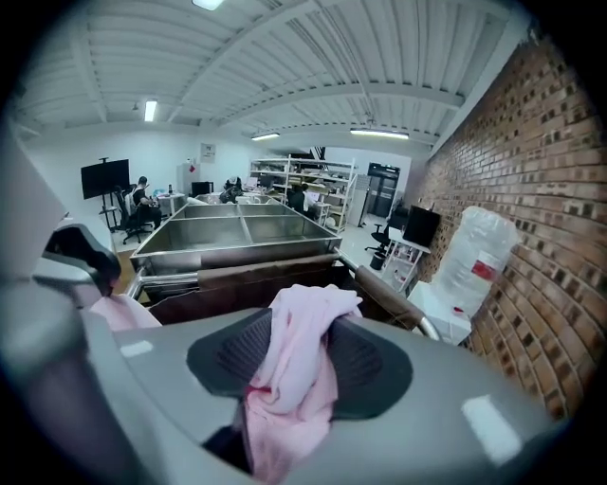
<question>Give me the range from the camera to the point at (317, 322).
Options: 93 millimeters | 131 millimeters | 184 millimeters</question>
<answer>93 millimeters</answer>
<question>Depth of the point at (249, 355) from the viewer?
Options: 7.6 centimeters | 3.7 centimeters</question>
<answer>7.6 centimeters</answer>
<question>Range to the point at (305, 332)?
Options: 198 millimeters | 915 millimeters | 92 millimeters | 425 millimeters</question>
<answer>92 millimeters</answer>
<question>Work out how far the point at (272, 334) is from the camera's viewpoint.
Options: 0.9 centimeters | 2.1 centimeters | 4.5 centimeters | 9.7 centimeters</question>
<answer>9.7 centimeters</answer>
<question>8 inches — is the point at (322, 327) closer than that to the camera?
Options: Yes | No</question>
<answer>Yes</answer>
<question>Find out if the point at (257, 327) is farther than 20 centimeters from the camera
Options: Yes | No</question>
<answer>No</answer>
